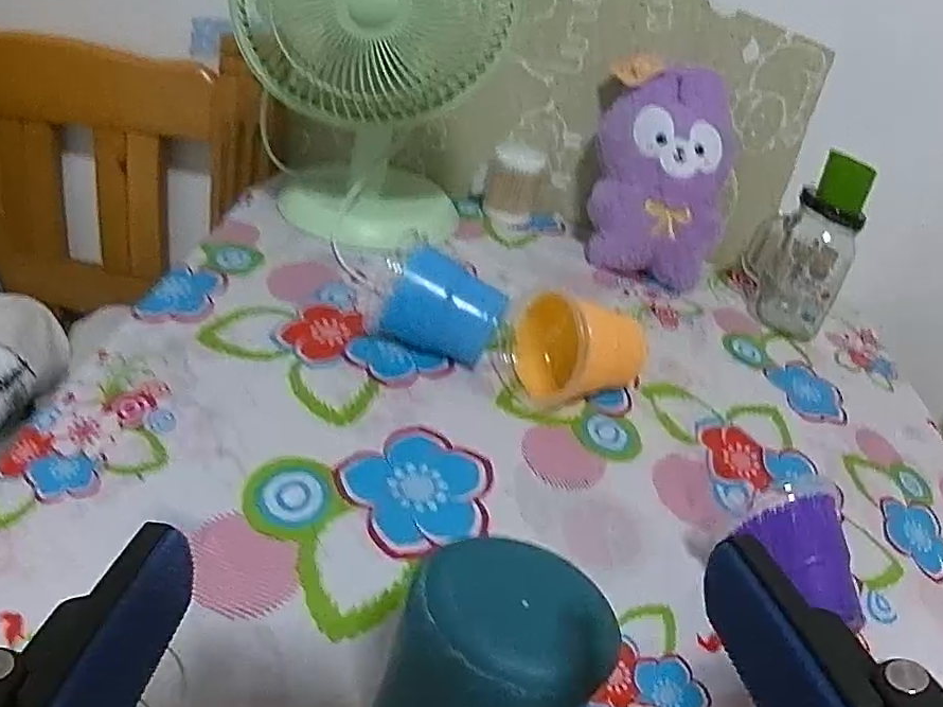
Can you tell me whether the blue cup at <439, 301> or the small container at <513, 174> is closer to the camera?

It's the blue cup.

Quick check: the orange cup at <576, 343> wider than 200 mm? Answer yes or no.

no

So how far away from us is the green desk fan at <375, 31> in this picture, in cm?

Depth: 42.0 cm.

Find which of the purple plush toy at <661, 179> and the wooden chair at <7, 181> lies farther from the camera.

The wooden chair, it's more distant.

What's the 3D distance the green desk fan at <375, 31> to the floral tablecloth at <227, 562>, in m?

About 0.355 m apart.

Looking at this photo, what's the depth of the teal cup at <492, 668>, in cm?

Close to 15.5 cm.

